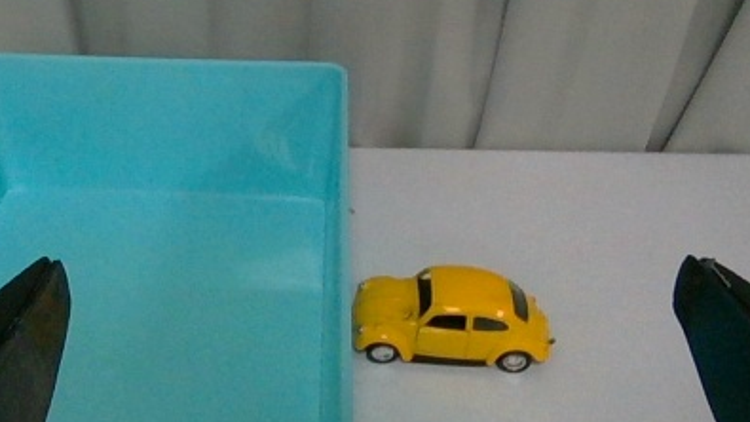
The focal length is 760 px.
Operator: What depth would a depth sensor at the camera report for the yellow beetle toy at pixel (450, 318)?
Robot: 385 mm
Operator: For a straight-on approach to the yellow beetle toy at pixel (450, 318), what lateral and vertical repositioning does the gripper need first?
Robot: 71 mm right, then 217 mm down
